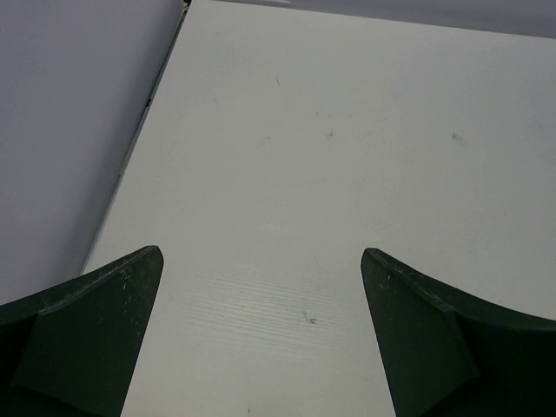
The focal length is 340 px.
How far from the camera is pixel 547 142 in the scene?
498 mm

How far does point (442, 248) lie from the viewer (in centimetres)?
43.1

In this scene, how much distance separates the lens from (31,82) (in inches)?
13.29

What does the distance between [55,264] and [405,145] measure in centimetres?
49.4

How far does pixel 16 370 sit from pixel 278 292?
35.3 cm

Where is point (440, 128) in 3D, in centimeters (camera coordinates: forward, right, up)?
(50.8, 25.1, 12.9)

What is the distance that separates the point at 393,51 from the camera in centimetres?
57.4

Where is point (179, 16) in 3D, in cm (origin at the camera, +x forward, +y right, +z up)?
(62.3, -17.6, 36.7)

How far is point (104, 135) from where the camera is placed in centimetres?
47.3

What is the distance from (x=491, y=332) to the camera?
0.061 metres

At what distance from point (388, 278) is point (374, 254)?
1.8 centimetres

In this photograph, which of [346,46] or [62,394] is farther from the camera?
[346,46]

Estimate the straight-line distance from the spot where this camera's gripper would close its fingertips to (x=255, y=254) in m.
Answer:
0.282

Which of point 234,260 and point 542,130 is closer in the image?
point 234,260

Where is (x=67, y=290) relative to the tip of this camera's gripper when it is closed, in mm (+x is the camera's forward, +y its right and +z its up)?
(-58, -51, -4)

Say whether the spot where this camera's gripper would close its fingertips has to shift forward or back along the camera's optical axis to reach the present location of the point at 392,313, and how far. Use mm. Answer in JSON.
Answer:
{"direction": "back", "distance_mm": 37}

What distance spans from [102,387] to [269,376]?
30.5cm

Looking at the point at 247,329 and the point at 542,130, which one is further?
the point at 542,130

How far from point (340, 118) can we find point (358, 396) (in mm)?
374

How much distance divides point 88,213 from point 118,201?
0.042 metres

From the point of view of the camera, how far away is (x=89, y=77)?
423mm

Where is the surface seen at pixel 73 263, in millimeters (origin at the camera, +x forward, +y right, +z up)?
(430, -257, -63)

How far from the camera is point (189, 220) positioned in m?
0.448

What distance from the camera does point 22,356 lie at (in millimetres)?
68

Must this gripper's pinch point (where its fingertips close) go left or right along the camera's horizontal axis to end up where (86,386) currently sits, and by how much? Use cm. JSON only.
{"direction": "left", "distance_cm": 4.5}

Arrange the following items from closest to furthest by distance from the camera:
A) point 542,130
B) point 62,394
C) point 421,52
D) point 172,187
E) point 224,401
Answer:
point 62,394 → point 224,401 → point 172,187 → point 542,130 → point 421,52

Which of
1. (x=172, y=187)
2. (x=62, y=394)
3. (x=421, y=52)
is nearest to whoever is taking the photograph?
(x=62, y=394)
